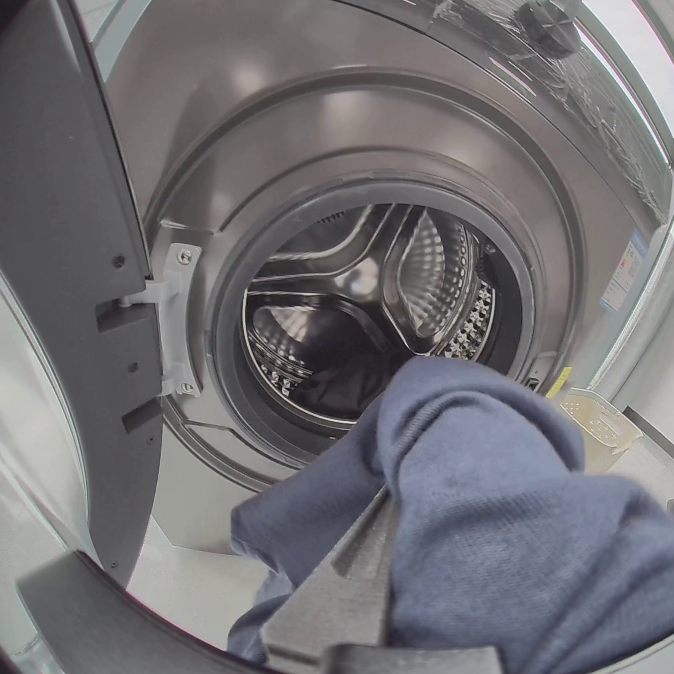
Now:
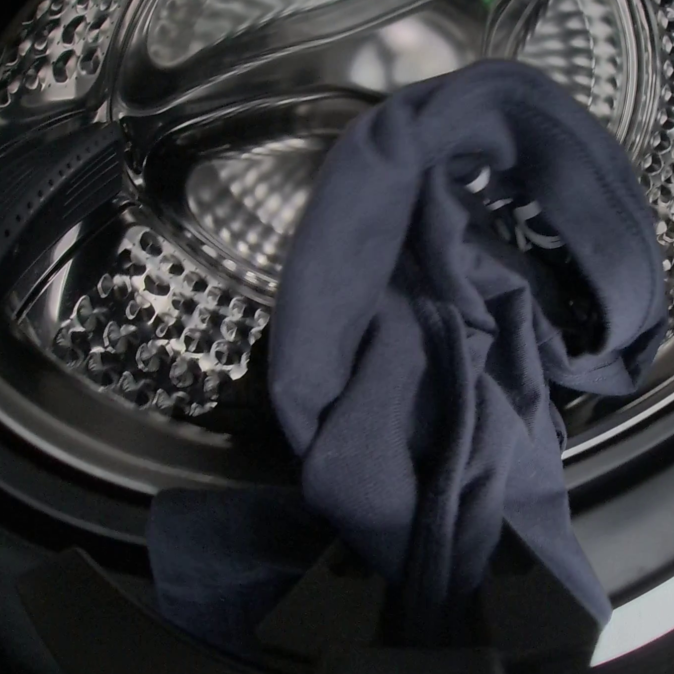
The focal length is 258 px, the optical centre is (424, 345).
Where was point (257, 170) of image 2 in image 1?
[287, 314]
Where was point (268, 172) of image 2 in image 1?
[295, 318]
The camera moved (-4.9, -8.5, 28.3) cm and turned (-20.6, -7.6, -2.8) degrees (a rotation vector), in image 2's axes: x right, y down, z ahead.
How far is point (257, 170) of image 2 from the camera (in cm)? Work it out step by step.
Same point in image 1: (287, 314)
Lens distortion: too large to triangulate
Depth ≈ 17.7 cm
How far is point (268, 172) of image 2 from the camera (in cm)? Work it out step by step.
Same point in image 1: (295, 318)
Lens distortion: too large to triangulate
Depth ≈ 18.2 cm
